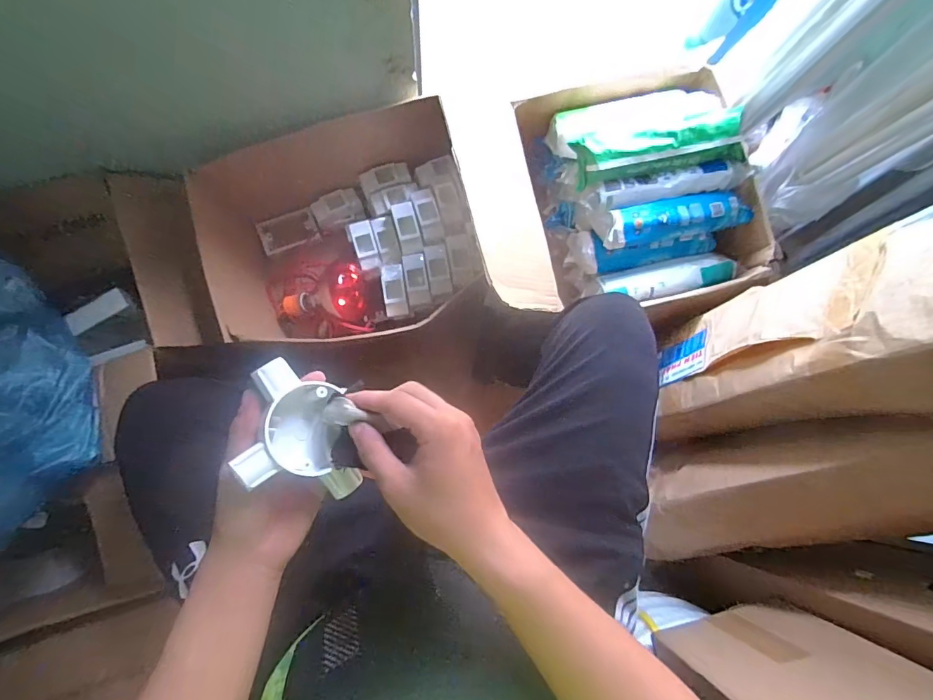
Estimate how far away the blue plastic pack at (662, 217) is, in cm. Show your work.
Edge pixels: (593, 232), (748, 205)
Physical size ~ 29.4 cm
Size in pixels = sqrt((748 - 593)**2 + (232 - 205)**2) = 157 px
Focal length ~ 440 px
Depth = focal length * physical size / size in pixels = 440 * 29.4 / 157 = 82.4 cm
